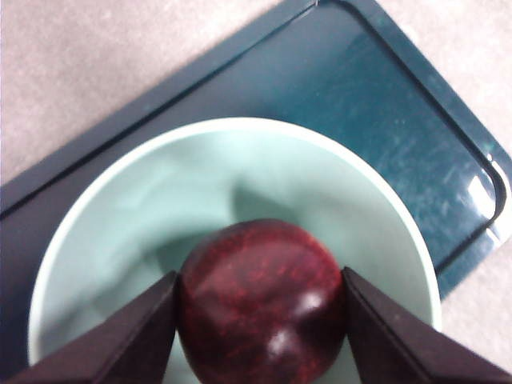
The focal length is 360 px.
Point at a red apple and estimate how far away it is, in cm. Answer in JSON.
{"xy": [262, 319], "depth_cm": 9.3}
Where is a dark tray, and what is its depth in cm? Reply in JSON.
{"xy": [331, 68], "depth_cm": 19.1}
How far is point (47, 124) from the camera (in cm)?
17.1
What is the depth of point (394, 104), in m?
0.192
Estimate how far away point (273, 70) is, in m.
0.187
